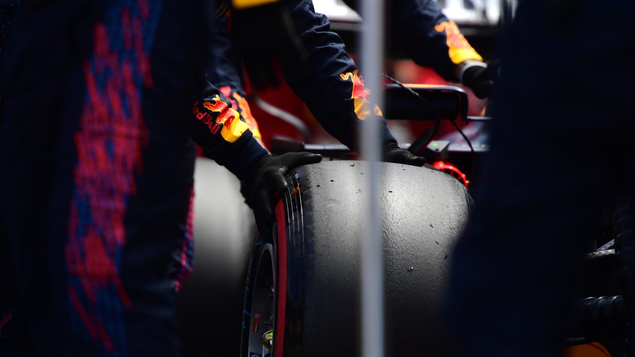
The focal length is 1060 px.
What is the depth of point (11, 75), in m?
1.784
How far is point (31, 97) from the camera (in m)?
1.764
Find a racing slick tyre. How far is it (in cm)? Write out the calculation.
Position in the image: (330, 262)
Opposite edges: (242, 330), (467, 193)
Span in the image = √((467 - 242)² + (330 - 193)²) = 263 px
Physical span ≈ 50.4 cm
Depth = focal length × physical span / span in the image = 1060 × 50.4 / 263 = 203.1 cm
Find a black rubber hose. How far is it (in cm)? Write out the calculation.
Position in the image: (599, 317)
Opposite edges: (574, 320), (625, 315)
Span in the image = √((625 - 574)² + (320 - 315)²) = 51 px
Physical span ≈ 10.6 cm
Depth = focal length × physical span / span in the image = 1060 × 10.6 / 51 = 220.3 cm
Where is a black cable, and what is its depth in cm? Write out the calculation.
Position in the image: (437, 121)
Opposite edges: (384, 73), (474, 162)
Span in the image = √((474 - 384)² + (162 - 73)²) = 127 px
Physical span ≈ 31.5 cm
Depth = focal length × physical span / span in the image = 1060 × 31.5 / 127 = 262.9 cm
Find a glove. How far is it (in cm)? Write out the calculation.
Position in the image: (270, 184)
Opposite edges: (253, 213), (291, 152)
Span in the image = √((291 - 253)² + (213 - 152)²) = 72 px
Physical span ≈ 15.4 cm
Depth = focal length × physical span / span in the image = 1060 × 15.4 / 72 = 226.7 cm
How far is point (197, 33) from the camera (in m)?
1.765
